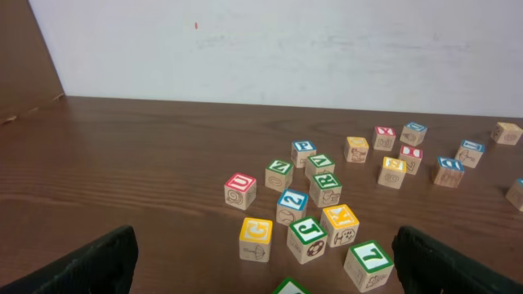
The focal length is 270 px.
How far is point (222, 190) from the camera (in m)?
0.36
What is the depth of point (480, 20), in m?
0.49
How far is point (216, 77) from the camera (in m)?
0.59
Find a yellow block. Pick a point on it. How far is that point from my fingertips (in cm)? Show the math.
Where the fingertips would meet: pixel (260, 241), depth ≈ 9.5 cm
Yellow block: pixel (257, 228), depth ≈ 26.8 cm
Ahead = object depth − fingertip depth = 26.8 − 9.5 = 17.3 cm
Right of the fingertips ≈ -0.6 cm
Down from the fingertips ≈ 4.8 cm
Total distance = √(ahead² + right² + down²) = √(17.3² + (-0.6)² + 4.8²) = 18.0 cm
